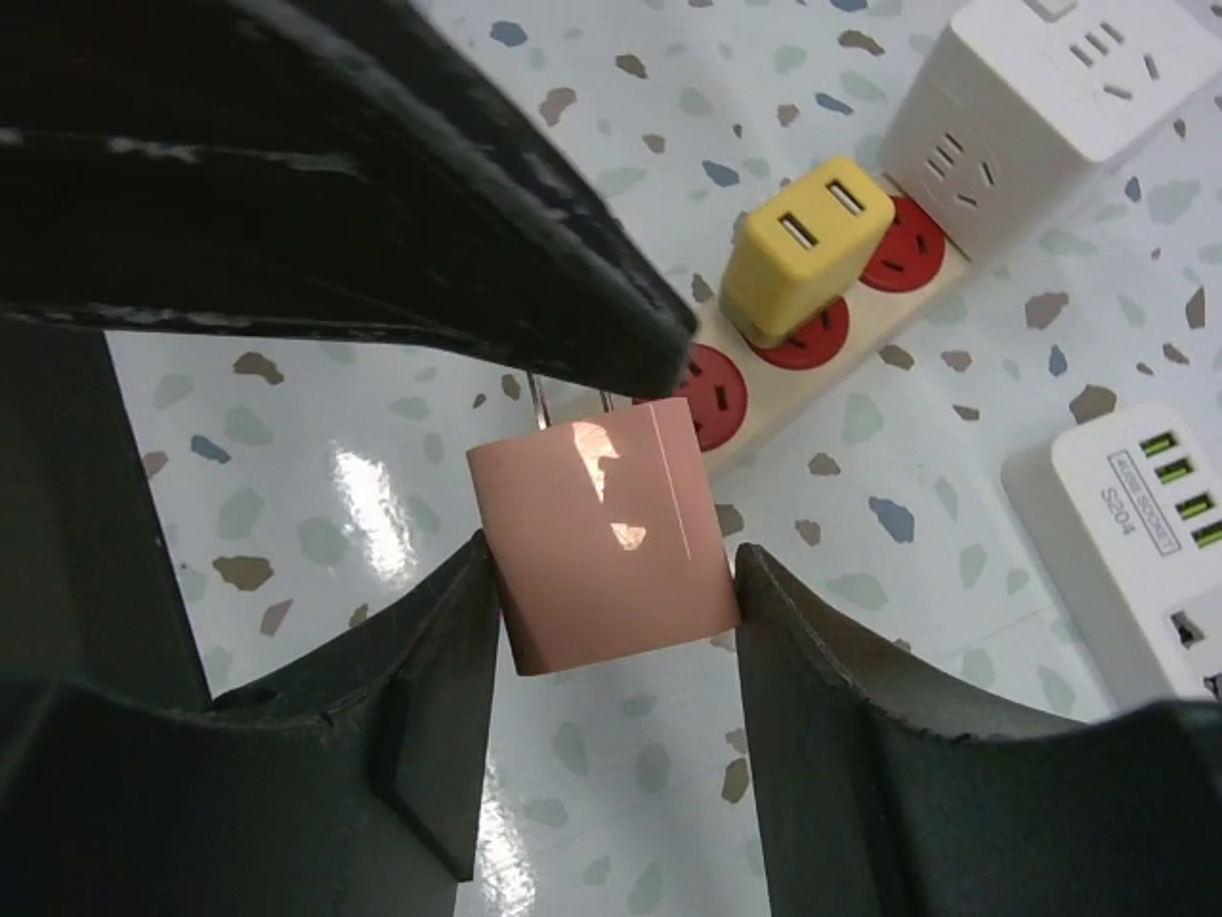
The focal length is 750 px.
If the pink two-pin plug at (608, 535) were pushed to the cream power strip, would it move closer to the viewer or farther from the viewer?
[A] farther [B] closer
A
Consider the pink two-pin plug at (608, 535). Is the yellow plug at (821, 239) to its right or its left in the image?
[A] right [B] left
A
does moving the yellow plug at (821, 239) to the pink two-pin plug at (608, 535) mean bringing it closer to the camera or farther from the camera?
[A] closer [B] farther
A
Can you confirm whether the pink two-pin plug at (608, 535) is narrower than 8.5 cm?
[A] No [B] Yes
B
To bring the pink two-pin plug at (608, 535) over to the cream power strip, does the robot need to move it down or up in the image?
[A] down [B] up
B
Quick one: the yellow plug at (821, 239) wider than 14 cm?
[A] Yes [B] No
B
